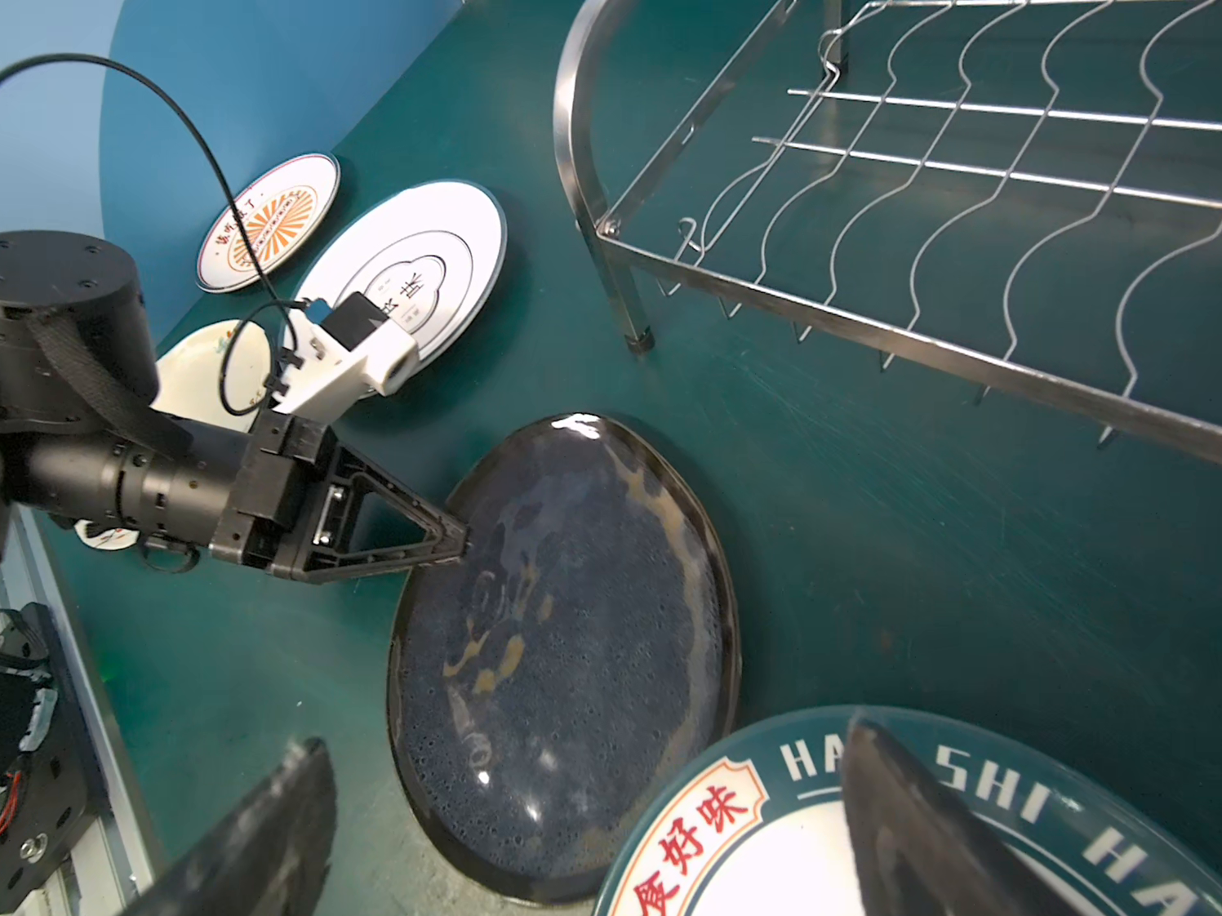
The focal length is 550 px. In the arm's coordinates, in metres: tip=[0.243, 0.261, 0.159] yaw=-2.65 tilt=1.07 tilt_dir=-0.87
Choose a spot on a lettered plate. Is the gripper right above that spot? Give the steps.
Lettered plate: pixel (729, 892)
Where the gripper would land: (699, 804)
Offset right in the image ≈ 0.005 m
Offset up in the image ≈ -0.024 m
Image right, in the arm's axes = (cos(yaw), sin(yaw)) = (cos(-2.65), sin(-2.65)) = (-0.882, -0.472)
Image up, in the arm's axes = (-sin(yaw), cos(yaw)) = (0.472, -0.882)
Move = offset right × image right + offset up × image up = 0.005 × (-0.882, -0.472) + (-0.024) × (0.472, -0.882) = (-0.016, 0.019) m
New position = tip + move = (0.243, 0.261) + (-0.016, 0.019) = (0.227, 0.280) m
Length of the move = √((-0.016)² + 0.019²) = 0.025 m
Lined up (within 0.02 m)? 0.025 ≥ 0.02, so no
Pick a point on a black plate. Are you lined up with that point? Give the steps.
Black plate: pixel (566, 661)
Where the gripper would land: (699, 804)
Offset right in the image ≈ -0.059 m
Offset up in the image ≈ 0.055 m
Image right, in the arm's axes = (cos(yaw), sin(yaw)) = (cos(-2.65), sin(-2.65)) = (-0.882, -0.472)
Image up, in the arm's axes = (-sin(yaw), cos(yaw)) = (0.472, -0.882)
Move = offset right × image right + offset up × image up = -0.059 × (-0.882, -0.472) + 0.055 × (0.472, -0.882) = (0.078, -0.021) m
New position = tip + move = (0.243, 0.261) + (0.078, -0.021) = (0.321, 0.240) m
Length of the move = √(0.078² + (-0.021)²) = 0.081 m
Lined up (within 0.02 m)? 0.081 ≥ 0.02, so no
